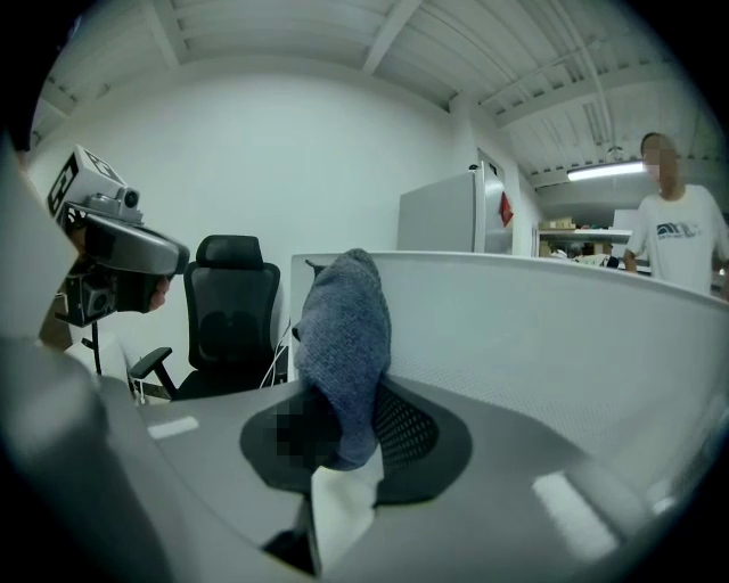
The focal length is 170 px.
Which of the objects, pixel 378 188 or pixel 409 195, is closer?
pixel 409 195

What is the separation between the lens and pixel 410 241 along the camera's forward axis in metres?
0.97

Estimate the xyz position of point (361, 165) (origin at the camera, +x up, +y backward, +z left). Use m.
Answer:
(0.826, -1.011, 0.013)

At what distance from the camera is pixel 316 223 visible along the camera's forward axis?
3.205 ft

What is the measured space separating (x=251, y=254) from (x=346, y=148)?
0.91 metres

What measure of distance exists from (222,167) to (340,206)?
30.26 inches

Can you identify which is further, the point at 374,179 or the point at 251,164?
the point at 374,179

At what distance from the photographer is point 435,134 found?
3.851 ft

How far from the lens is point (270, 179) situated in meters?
0.84

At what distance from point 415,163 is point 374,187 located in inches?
17.81

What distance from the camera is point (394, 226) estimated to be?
3.808ft

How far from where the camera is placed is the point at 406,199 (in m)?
0.99

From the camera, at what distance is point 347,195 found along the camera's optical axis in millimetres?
1016

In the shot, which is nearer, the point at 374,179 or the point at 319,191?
the point at 319,191

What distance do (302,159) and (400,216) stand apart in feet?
2.34

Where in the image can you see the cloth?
(344, 336)

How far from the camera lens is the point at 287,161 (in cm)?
85.0

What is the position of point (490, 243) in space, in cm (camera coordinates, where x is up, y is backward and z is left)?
(19.8, -63.4, -54.9)
